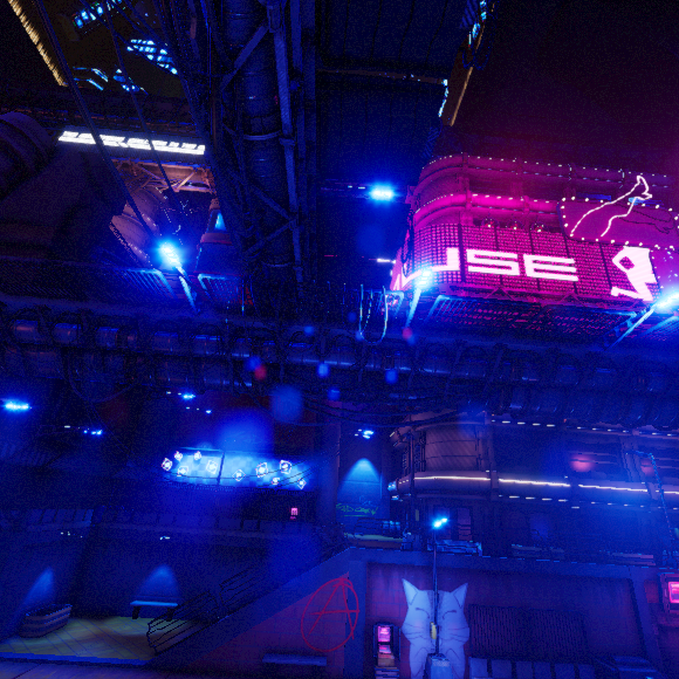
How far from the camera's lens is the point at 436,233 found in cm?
3024

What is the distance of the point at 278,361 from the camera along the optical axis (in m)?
14.3

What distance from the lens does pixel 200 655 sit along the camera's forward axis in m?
14.6

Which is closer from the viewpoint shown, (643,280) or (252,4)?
(252,4)

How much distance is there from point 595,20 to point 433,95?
54808mm

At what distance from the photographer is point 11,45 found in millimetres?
67877

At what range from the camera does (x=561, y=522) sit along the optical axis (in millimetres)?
22911

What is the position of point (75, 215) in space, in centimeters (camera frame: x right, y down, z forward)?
(-1667, -776, 2413)

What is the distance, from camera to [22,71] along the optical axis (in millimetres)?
70680

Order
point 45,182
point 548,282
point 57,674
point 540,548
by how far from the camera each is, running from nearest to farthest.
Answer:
point 57,674 < point 540,548 < point 45,182 < point 548,282

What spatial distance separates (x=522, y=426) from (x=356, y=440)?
17118 millimetres

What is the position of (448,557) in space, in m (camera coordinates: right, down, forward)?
(4.91, 9.79, 16.42)

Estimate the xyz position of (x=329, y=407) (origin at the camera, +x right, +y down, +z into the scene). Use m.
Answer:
(-0.37, 2.61, 14.07)

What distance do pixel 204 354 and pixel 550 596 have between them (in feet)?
59.9

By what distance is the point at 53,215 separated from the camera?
22.8 m

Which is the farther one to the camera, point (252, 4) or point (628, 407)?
point (628, 407)

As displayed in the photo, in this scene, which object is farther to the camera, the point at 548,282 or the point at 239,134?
the point at 548,282

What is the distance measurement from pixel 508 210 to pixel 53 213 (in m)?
33.4

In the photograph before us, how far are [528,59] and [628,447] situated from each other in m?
57.3

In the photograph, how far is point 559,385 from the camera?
1460cm

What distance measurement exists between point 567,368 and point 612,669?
11.7m

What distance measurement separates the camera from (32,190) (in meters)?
21.2

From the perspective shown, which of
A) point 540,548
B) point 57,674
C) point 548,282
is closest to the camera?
point 57,674
